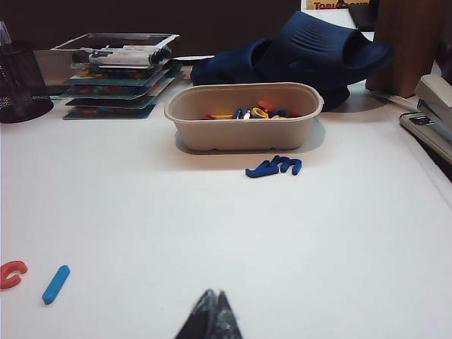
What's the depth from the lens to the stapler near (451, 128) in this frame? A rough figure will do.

roughly 376 mm

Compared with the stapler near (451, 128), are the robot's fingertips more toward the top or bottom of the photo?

bottom

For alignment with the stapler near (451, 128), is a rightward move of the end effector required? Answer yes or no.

yes

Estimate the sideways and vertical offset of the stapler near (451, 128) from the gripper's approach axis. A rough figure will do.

right by 224 mm, then down by 80 mm

